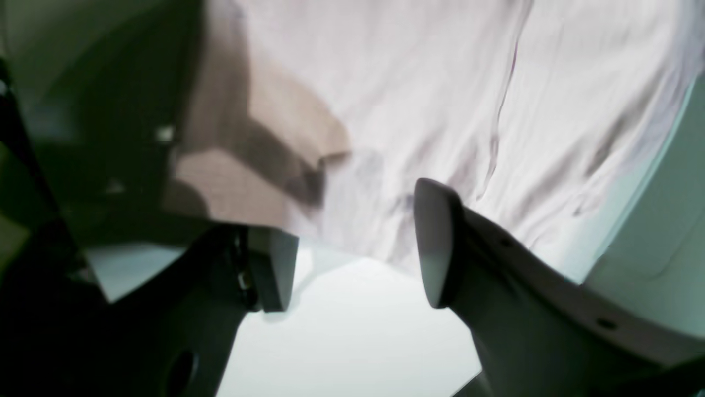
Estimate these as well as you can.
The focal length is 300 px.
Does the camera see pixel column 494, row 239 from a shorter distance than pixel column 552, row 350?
no
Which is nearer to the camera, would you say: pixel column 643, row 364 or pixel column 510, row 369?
Of pixel column 510, row 369 and pixel column 643, row 364, the one nearer the lens is pixel column 643, row 364.
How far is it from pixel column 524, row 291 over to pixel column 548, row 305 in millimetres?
Going straight from pixel column 524, row 291 to pixel column 548, row 305 covers 5 millimetres.
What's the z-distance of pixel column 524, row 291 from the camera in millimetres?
Measured from the camera, pixel column 524, row 291 is 59 millimetres away.
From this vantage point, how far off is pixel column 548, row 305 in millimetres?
In camera coordinates, pixel column 548, row 305 has a depth of 54 millimetres.
